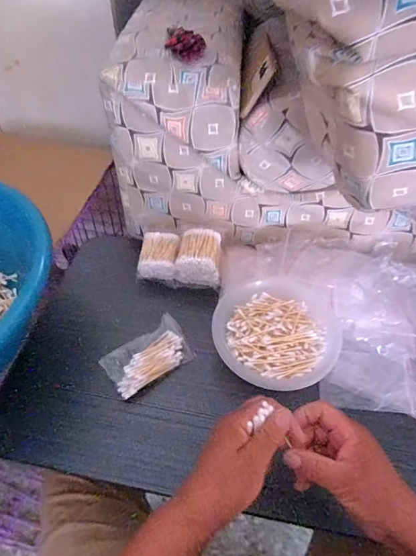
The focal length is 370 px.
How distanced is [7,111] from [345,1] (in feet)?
2.55

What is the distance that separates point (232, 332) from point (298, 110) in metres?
0.30

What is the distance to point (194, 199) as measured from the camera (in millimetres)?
609

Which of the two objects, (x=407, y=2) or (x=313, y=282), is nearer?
(x=407, y=2)

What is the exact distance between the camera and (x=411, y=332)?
55.1 centimetres

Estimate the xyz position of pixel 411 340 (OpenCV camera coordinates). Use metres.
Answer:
(0.296, 0.091, 0.546)

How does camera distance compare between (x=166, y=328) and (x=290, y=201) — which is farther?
(x=290, y=201)

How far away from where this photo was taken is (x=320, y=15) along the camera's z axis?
309 millimetres

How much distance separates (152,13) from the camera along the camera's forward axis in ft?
1.94

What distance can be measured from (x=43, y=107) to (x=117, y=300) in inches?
20.22

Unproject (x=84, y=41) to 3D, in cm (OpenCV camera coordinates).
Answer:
(-24.1, -46.1, 73.1)

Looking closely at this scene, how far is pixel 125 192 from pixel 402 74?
429 millimetres

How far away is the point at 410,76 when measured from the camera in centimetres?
31.4

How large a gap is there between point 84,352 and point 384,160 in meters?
0.45

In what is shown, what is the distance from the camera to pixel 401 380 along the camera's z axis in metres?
0.52

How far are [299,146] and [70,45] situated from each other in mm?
530

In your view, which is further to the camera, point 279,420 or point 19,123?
point 19,123

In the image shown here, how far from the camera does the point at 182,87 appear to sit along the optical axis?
1.563ft

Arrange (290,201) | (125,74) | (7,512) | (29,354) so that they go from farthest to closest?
(7,512), (290,201), (29,354), (125,74)

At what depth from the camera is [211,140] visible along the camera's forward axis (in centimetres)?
50.8

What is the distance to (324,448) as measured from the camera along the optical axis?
381 mm

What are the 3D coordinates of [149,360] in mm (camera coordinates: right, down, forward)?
(-79, 113, 512)

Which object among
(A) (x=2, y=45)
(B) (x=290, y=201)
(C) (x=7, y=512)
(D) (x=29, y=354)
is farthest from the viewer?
(C) (x=7, y=512)
